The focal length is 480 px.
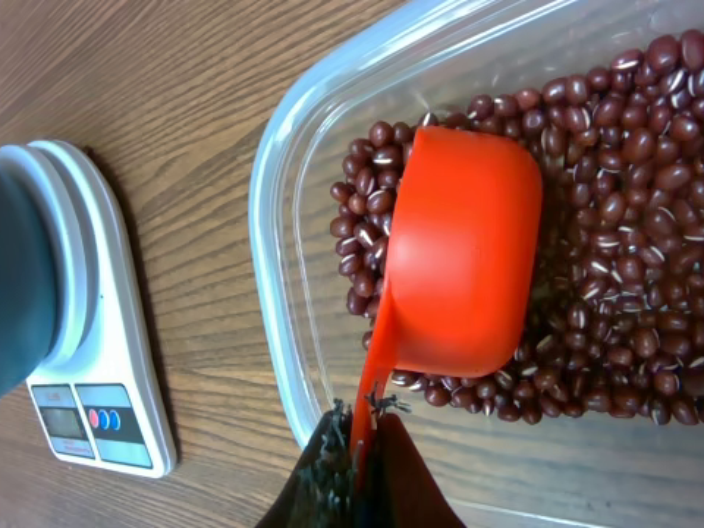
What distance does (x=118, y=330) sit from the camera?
0.279 meters

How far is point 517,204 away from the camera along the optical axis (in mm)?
103

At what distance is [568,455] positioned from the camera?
15.6cm

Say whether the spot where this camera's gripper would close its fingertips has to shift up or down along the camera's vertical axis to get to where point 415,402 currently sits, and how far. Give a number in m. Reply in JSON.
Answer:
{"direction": "down", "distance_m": 0.021}

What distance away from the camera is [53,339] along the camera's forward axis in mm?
288

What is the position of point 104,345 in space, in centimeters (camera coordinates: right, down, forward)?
(-14.6, 4.8, 28.8)

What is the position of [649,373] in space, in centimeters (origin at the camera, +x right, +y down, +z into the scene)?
(7.8, 2.9, 12.1)

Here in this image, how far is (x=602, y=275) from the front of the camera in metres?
0.125

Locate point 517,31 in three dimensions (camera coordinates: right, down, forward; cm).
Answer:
(3.2, -4.5, 9.1)

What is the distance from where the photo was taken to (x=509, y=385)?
13.8cm

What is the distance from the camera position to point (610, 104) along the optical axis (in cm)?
10.9

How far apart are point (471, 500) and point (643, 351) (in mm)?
94

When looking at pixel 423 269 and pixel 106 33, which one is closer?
pixel 423 269

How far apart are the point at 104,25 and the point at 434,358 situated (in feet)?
0.983

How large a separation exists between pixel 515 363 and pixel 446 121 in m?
0.072

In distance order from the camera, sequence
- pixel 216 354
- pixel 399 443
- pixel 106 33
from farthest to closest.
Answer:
pixel 106 33 → pixel 216 354 → pixel 399 443

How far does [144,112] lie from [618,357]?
10.59 inches

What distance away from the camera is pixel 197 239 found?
0.858 ft

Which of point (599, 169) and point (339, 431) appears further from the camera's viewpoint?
point (599, 169)

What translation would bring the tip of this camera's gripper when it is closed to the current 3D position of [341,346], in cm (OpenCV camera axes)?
(-0.9, 0.2, 11.4)

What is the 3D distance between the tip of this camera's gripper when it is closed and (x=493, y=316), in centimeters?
3.5

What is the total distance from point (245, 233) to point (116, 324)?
0.105m

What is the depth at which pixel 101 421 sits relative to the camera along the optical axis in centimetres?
31.2

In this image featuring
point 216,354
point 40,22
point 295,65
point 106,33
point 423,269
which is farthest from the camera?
point 40,22

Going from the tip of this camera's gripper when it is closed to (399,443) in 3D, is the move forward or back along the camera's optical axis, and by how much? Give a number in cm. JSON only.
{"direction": "back", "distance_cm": 1.8}

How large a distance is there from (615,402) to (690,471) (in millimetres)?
39
